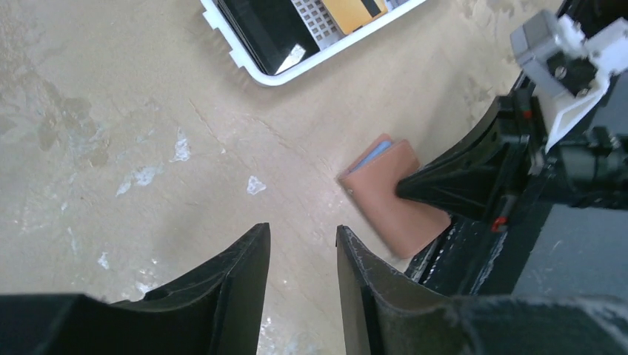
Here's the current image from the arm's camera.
- Does the direction the gripper faces take it within 0.05 m of the white tray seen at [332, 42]?
[1] Yes
[2] No
- 1
- How far is the white tray from me, looking through this camera?
[1] 0.181 m
[2] 0.771 m
[3] 0.476 m
[4] 0.293 m
- 4
- After going 0.05 m forward, am I still short of the card holder seen at [409, 223]?
[1] Yes
[2] No
- 1
- Where is the card holder seen at [409, 223] left-right relative to the gripper fingers, and how far?
[1] left 0.102 m
[2] right 0.102 m
- 2
